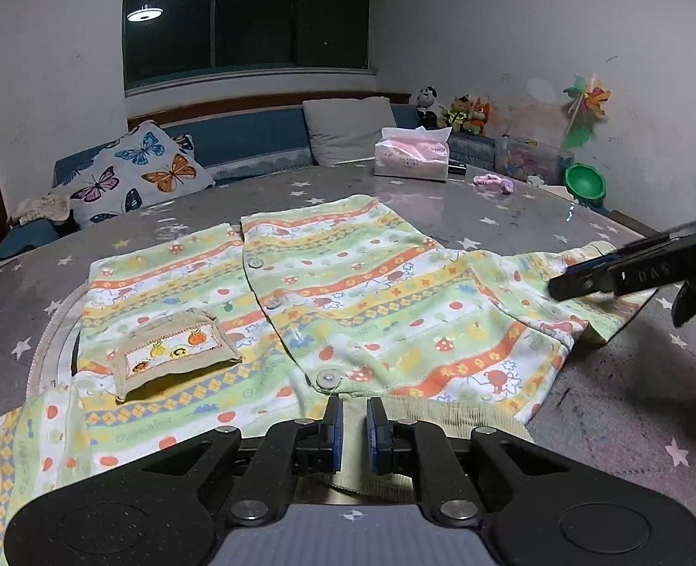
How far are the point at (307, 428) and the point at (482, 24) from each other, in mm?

2562 millimeters

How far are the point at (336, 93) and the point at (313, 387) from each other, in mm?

2742 millimeters

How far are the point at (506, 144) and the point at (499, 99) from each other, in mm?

411 millimeters

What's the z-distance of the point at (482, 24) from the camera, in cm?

176.2 centimeters

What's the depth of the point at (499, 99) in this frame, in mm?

1923 millimeters

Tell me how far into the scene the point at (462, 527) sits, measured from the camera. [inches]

2.0 inches

